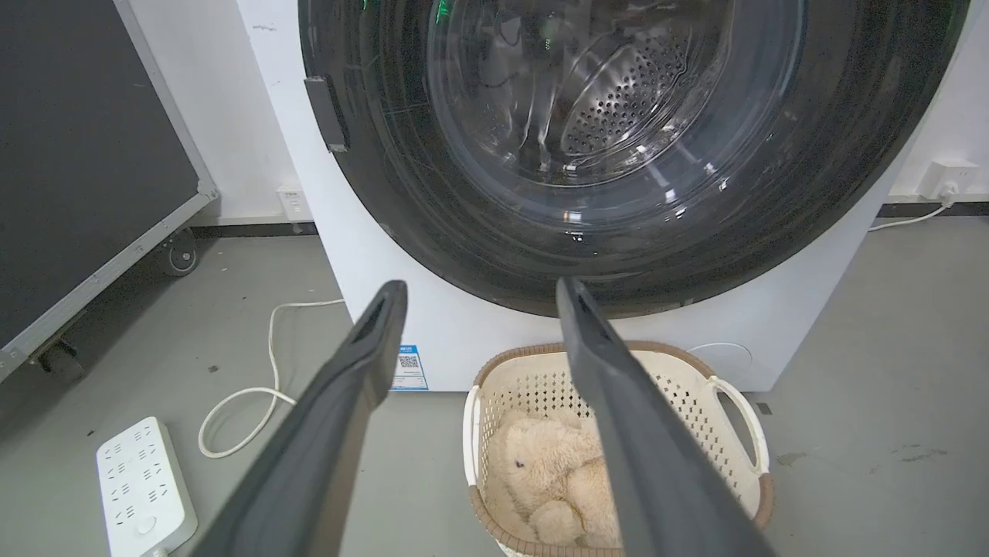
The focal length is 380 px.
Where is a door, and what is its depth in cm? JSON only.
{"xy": [402, 194], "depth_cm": 36.4}
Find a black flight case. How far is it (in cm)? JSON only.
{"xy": [76, 155], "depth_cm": 68.7}
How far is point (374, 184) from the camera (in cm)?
35.7
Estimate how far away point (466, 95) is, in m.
0.36
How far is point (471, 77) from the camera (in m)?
0.35
